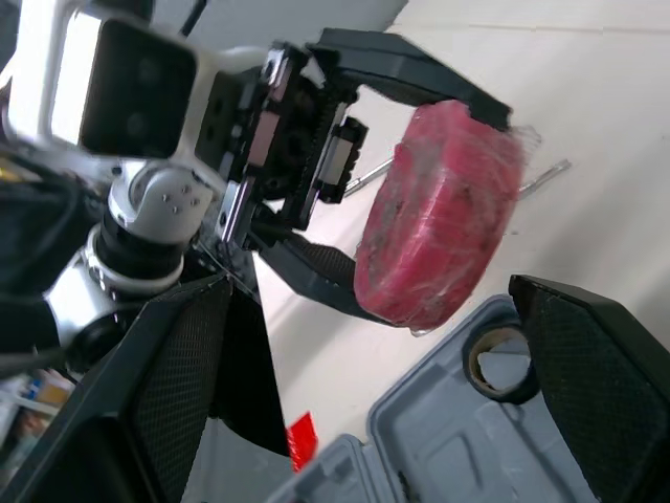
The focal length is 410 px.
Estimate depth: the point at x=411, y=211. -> approx. 0.095 m
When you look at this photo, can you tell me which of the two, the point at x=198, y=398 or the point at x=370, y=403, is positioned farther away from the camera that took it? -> the point at x=370, y=403
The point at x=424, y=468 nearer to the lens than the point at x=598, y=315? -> no
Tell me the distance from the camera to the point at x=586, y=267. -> approx. 0.209 m
